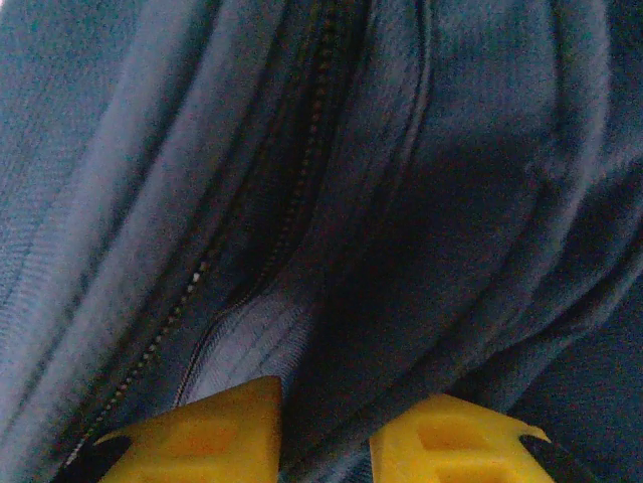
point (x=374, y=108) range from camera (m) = 0.07
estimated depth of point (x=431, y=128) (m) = 0.07
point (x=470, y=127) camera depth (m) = 0.07
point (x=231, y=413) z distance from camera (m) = 0.07
